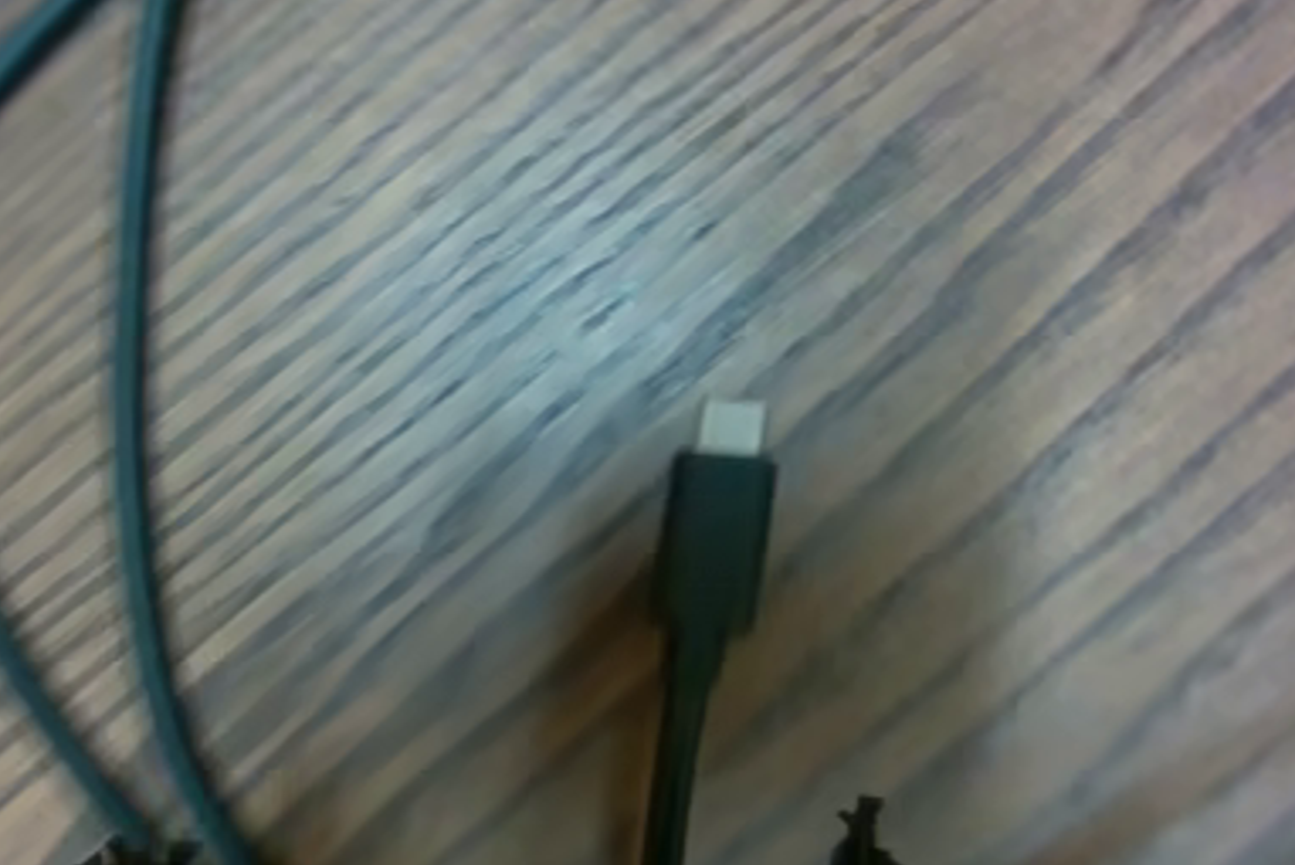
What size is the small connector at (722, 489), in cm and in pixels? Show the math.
Real span ~ 2.8 cm
Endpoints: (700, 637), (735, 406)
Apparent span = sqrt((735 - 700)**2 + (637 - 406)**2) = 234 px
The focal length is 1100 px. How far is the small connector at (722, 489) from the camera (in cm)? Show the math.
Depth = focal length * real span / apparent span = 1100 * 2.8 / 234 = 13.2 cm
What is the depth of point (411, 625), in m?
0.137
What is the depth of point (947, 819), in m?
0.129
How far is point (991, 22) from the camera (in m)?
0.129
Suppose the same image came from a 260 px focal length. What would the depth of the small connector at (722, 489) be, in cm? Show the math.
Depth = focal length * real span / apparent span = 260 * 2.8 / 234 = 3.1 cm
